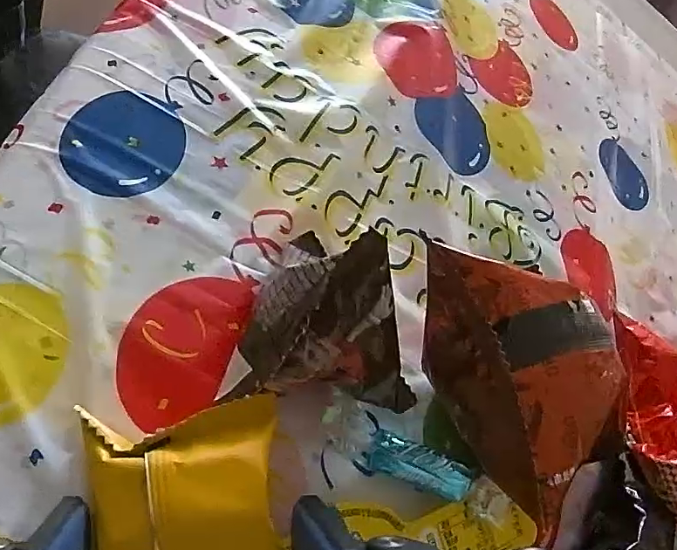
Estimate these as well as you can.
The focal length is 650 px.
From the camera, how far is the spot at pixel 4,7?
44.8 cm
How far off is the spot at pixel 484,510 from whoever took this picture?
19.7 cm
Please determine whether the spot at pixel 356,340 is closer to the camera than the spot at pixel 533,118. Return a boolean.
true
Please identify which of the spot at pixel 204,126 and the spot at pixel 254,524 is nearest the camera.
the spot at pixel 254,524
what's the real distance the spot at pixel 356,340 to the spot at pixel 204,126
9.5 cm
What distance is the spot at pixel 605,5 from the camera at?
44.2 cm
